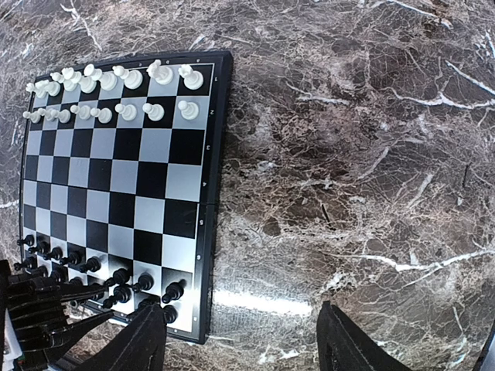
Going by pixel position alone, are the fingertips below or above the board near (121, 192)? below
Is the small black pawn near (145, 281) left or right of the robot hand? left
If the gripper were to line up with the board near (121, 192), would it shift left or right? left
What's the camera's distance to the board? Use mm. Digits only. 240
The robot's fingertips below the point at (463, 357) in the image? no
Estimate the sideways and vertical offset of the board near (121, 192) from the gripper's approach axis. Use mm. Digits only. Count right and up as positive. -117, -22
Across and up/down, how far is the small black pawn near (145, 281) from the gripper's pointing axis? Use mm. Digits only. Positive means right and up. -91, -94
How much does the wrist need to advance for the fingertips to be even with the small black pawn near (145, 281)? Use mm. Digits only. 106
